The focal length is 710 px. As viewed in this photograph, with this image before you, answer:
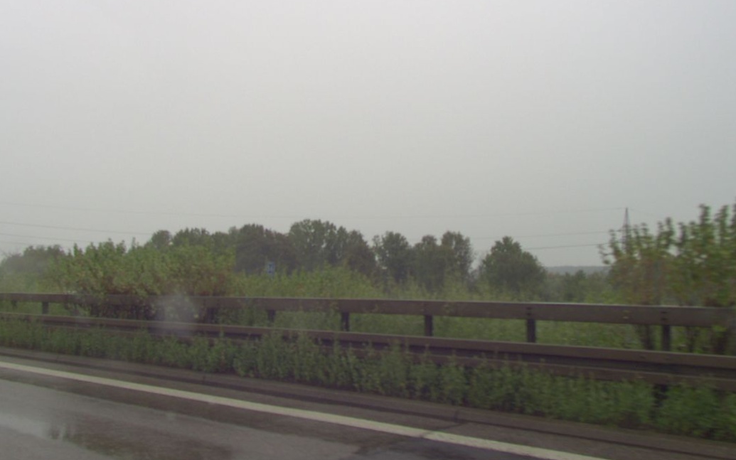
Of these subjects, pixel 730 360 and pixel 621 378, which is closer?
pixel 730 360

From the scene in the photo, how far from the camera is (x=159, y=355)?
422 inches

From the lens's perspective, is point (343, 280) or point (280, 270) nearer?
point (343, 280)

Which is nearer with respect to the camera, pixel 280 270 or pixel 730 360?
pixel 730 360

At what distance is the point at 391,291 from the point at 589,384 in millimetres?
3513

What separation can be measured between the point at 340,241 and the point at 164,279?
9.54 ft

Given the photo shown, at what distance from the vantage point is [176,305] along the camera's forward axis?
11.0 meters

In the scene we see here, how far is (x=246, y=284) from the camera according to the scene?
1168cm

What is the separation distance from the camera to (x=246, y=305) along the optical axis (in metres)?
10.2

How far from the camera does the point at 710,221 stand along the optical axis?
6961 mm

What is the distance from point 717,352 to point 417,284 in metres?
3.80

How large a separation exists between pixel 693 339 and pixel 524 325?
5.69 ft

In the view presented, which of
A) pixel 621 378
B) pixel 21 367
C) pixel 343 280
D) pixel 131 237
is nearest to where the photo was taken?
pixel 621 378

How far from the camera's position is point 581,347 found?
7167mm

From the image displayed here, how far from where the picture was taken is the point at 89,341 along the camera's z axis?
12.1 metres

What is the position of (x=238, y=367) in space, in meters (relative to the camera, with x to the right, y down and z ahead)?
(-1.83, 1.88, 9.82)

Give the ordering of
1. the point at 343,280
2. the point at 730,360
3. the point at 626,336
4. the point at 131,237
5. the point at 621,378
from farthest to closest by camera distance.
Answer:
the point at 131,237 > the point at 343,280 > the point at 626,336 > the point at 621,378 > the point at 730,360

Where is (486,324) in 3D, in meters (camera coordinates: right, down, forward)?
(1.38, 1.08, 8.46)

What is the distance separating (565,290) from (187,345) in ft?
81.6

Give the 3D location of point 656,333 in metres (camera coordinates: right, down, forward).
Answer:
(3.35, 1.18, 8.56)

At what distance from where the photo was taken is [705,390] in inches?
256

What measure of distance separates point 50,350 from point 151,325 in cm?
314

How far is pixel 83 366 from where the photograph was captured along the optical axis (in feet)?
37.7
